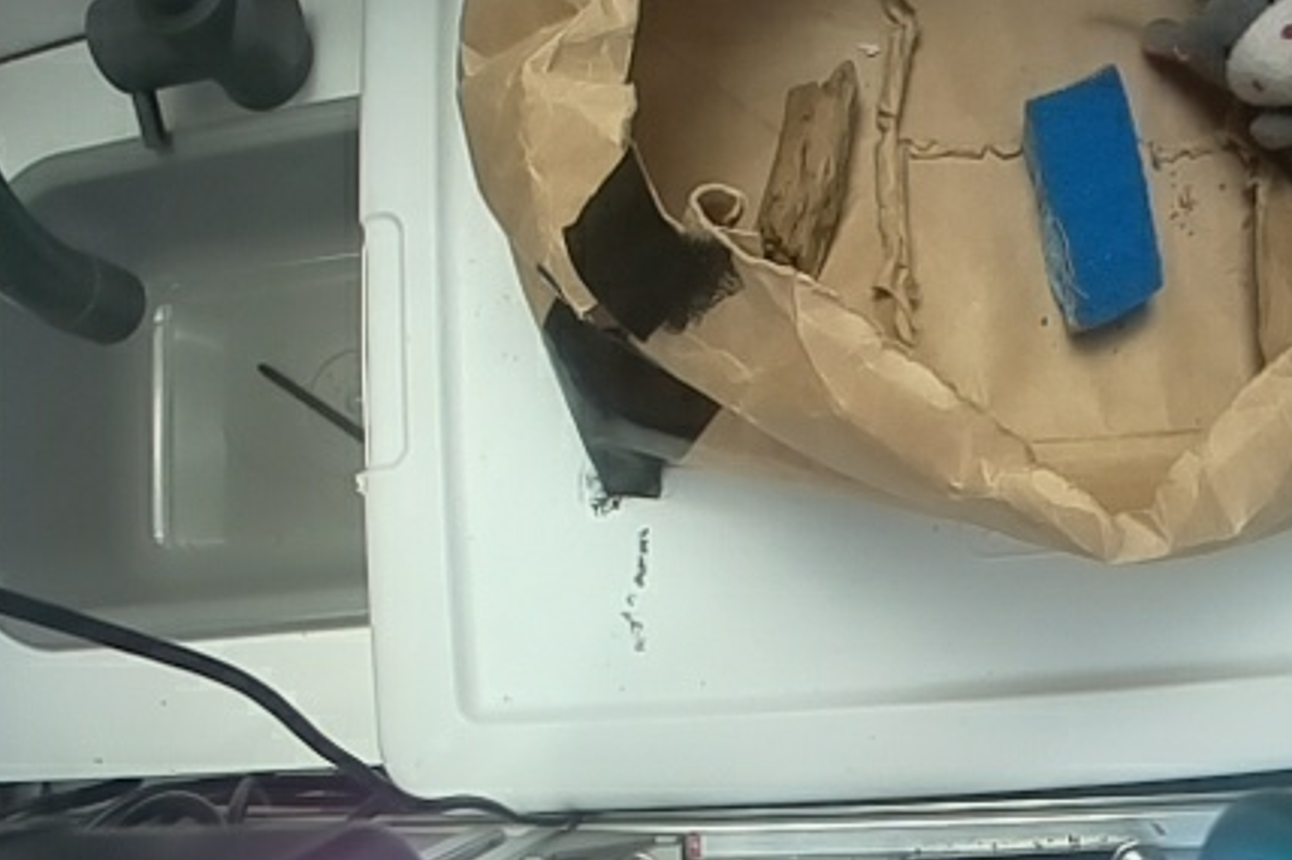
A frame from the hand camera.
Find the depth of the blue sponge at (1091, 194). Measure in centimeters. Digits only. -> 27.1
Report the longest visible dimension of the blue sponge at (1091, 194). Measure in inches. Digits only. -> 2.7
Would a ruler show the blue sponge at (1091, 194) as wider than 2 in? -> No.
